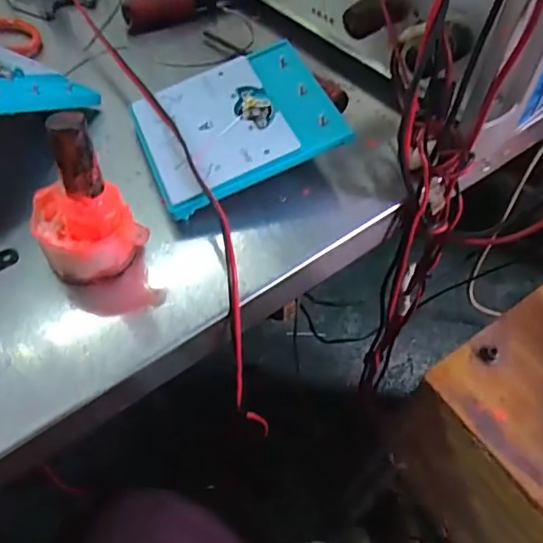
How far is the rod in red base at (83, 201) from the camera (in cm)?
26.5
